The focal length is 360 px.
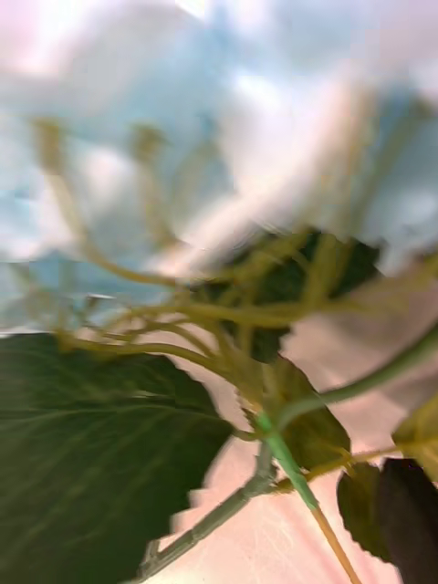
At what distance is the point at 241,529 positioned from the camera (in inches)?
6.33

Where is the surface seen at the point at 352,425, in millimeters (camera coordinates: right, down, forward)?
(55, 53, 141)

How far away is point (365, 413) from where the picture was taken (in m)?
0.140

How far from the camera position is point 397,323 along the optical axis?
0.428 ft

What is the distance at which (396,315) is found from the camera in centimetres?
13.0

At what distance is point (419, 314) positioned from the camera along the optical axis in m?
0.129

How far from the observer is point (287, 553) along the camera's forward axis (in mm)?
158

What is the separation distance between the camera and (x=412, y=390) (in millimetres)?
134

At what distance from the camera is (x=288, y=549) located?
0.158m

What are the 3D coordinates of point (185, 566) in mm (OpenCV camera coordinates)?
(-14, 132, 171)

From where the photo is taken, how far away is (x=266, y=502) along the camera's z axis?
15.6cm
